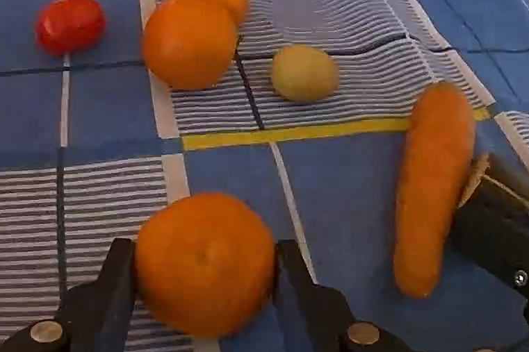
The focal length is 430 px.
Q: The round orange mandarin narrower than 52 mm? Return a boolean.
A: true
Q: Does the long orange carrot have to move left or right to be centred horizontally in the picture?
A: left
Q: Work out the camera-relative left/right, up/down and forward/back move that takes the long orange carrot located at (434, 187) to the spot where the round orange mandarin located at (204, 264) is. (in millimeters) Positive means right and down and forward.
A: (-81, +14, -32)
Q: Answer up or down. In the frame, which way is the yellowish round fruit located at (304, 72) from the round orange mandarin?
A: up
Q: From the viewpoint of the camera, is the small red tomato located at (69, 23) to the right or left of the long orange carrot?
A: left
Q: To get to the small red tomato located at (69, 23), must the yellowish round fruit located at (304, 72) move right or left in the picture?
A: left
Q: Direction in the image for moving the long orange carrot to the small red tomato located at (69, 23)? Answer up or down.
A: up
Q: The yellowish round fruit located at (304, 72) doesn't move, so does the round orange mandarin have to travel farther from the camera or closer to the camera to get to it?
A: farther
